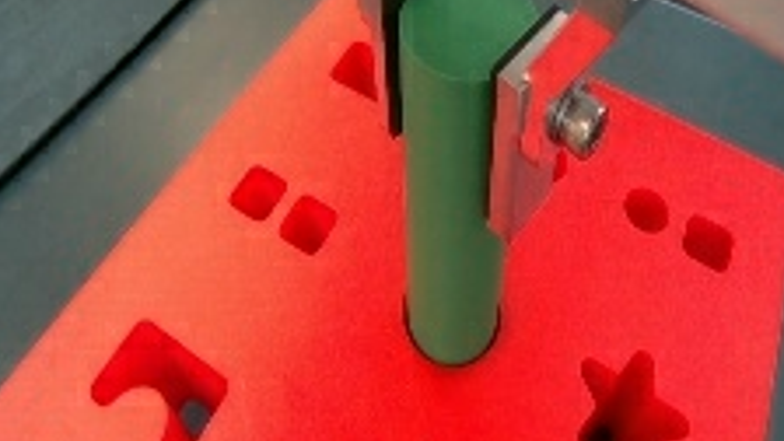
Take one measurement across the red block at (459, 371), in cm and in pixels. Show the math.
Real size ≈ 24.2 cm
Edges: (65, 312), (764, 418)
Size in the image = sqrt((764 - 65)^2 + (418 - 312)^2) = 707 px
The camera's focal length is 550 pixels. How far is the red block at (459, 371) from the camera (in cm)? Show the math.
Depth = focal length * real size / size in the image = 550 * 24.2 / 707 = 18.8 cm
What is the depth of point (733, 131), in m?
0.309
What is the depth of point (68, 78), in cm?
29.7
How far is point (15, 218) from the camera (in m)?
0.269
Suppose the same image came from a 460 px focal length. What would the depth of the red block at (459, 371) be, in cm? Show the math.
Depth = focal length * real size / size in the image = 460 * 24.2 / 707 = 15.7 cm
